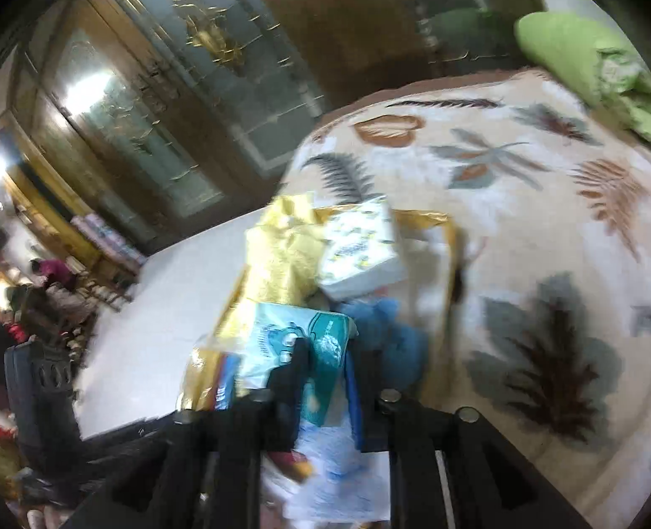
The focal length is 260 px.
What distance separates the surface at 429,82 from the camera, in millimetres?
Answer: 467
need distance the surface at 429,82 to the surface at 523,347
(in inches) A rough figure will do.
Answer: 24
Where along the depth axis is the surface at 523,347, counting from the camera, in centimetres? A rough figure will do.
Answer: 14
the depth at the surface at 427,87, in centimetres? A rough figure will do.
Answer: 45
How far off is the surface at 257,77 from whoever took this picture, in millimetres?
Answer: 813
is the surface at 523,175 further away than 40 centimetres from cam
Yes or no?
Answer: no
